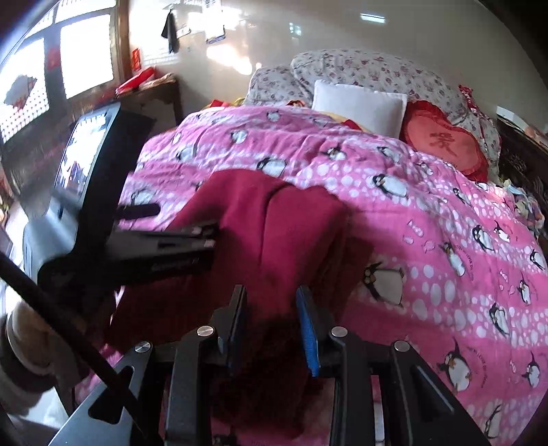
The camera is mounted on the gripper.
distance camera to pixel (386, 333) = 6.0 inches.
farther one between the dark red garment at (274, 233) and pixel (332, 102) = Pixel (332, 102).
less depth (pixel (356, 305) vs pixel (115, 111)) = Pixel (115, 111).
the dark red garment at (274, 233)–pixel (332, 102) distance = 31.2 inches.
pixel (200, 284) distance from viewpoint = 6.4 inches.
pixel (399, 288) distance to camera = 7.1 inches.
